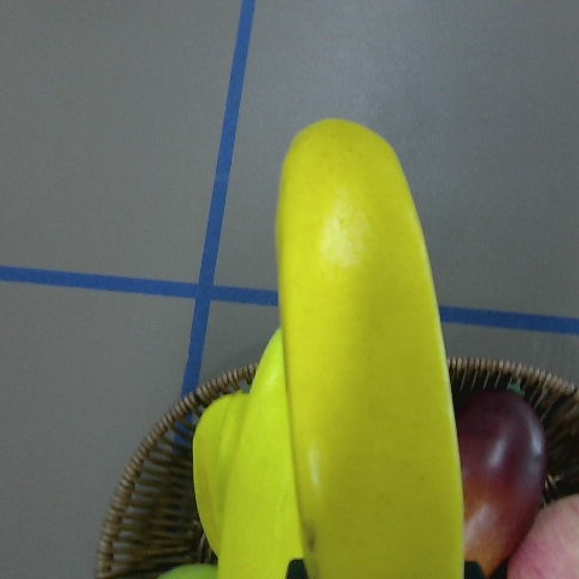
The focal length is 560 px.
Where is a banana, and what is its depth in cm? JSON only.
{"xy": [368, 385], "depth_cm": 11.7}
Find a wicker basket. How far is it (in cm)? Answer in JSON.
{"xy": [151, 530], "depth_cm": 31.7}
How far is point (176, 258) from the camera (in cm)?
37.5
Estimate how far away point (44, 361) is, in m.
0.370
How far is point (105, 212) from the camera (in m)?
0.385
